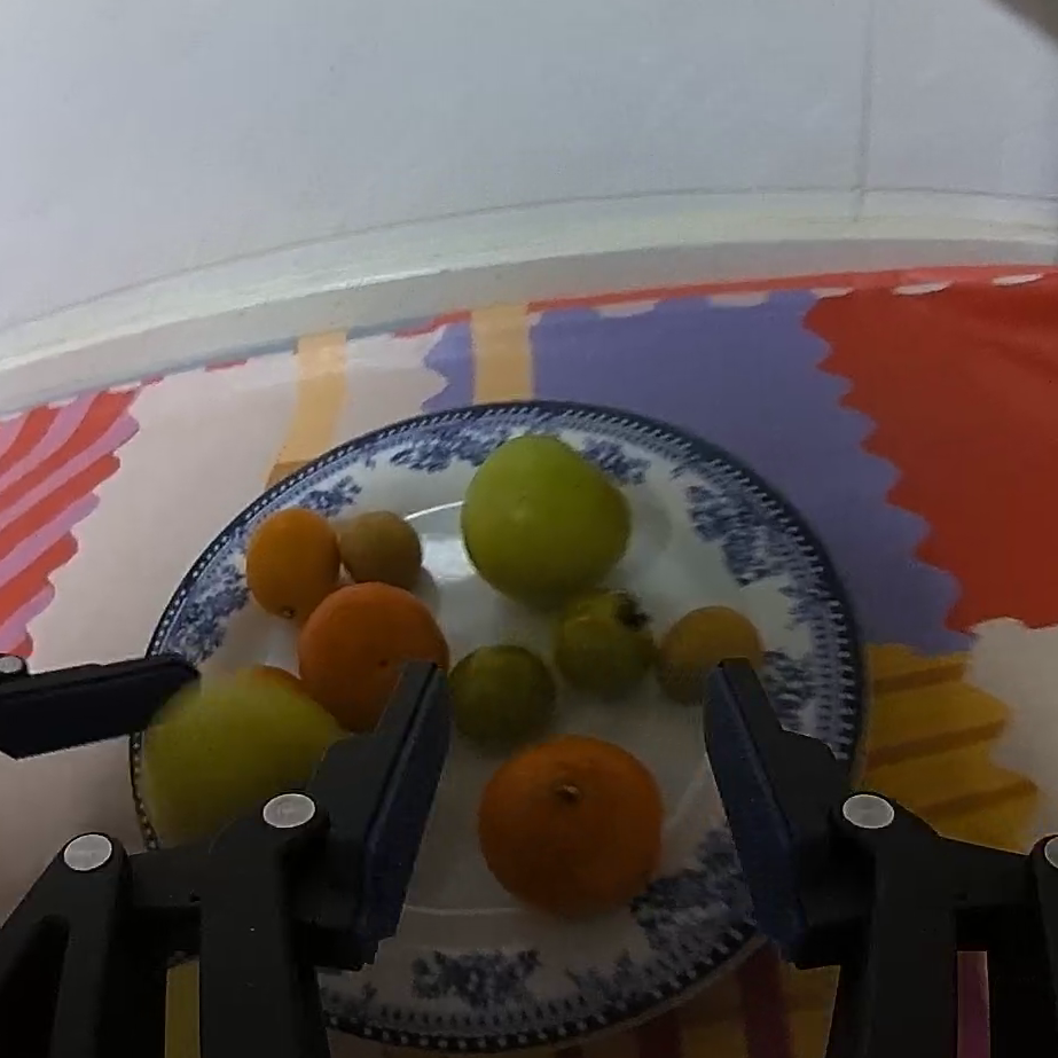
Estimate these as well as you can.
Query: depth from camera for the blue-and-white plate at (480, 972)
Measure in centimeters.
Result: 13.1 cm
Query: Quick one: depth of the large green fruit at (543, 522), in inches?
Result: 7.5 in
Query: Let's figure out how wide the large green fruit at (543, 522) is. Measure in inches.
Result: 1.9 in
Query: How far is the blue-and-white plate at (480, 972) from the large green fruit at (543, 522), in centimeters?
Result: 11.7 cm
